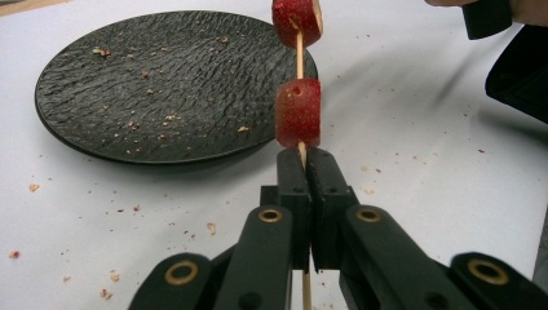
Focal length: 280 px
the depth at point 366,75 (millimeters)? 273 mm.
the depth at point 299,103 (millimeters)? 99 mm.
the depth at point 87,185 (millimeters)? 171 mm.
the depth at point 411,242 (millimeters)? 61 mm.
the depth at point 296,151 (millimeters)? 105 mm.
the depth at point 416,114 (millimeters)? 237 mm.
